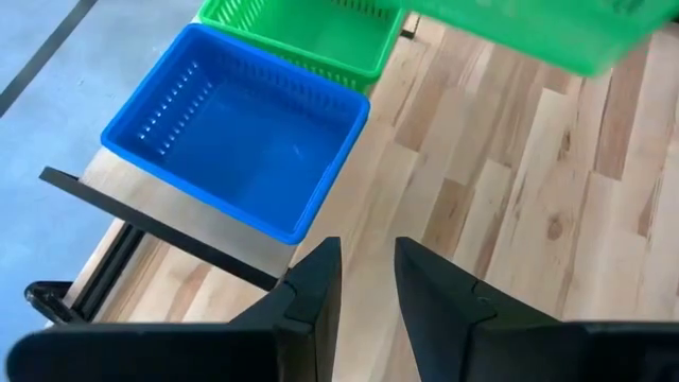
Is the blue basket seen at <239, 126> wider than 48 millimeters in width? Answer yes or no. Yes
To move the blue basket seen at <239, 126> onto the spot where the green basket seen at <333, 36> is, which way and how far in camera left/right, up/down and forward/back? Give it in millimetres. Right by 81 millimeters, then up by 99 millimeters, then forward by 45 millimeters
